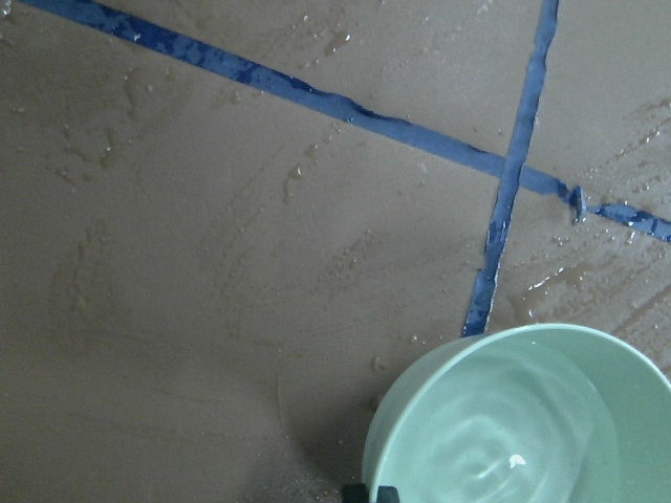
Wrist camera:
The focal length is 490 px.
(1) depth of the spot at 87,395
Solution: 180 millimeters
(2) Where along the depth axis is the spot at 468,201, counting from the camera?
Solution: 217 millimeters
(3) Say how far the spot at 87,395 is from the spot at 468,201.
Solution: 173 millimeters
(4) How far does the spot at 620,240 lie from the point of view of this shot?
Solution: 235 millimeters
